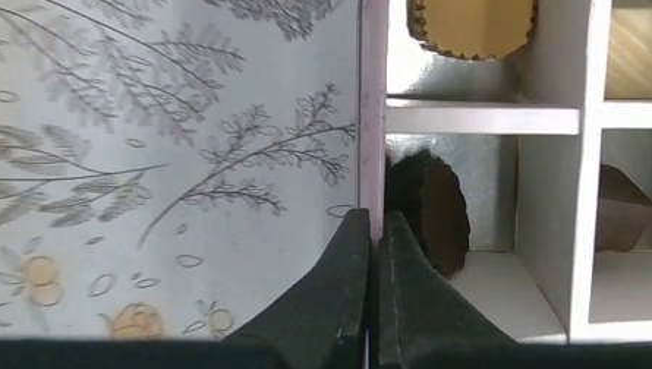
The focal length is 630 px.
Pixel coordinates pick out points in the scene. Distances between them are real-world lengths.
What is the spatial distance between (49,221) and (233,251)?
0.208 feet

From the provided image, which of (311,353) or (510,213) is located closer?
(311,353)

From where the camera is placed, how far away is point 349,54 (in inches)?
8.63

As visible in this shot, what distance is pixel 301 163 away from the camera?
221 mm

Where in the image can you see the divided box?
[561, 6]

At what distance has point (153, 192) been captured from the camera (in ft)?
0.733

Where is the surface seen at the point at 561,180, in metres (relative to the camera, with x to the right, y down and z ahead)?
(0.057, -0.001, 0.148)

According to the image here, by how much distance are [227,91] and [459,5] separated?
0.095 m

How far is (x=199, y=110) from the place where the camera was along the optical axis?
222 millimetres

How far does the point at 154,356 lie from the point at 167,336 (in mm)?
201

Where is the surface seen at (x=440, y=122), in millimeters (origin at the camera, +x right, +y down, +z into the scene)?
(24, -13, 127)

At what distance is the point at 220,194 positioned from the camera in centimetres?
22.3

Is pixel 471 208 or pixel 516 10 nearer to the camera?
pixel 516 10

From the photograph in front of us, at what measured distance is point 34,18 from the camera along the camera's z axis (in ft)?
0.730

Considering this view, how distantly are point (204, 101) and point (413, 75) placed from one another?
8.0cm

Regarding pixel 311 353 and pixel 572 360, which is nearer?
pixel 572 360

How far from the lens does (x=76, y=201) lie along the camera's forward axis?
0.737 ft

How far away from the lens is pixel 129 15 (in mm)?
221
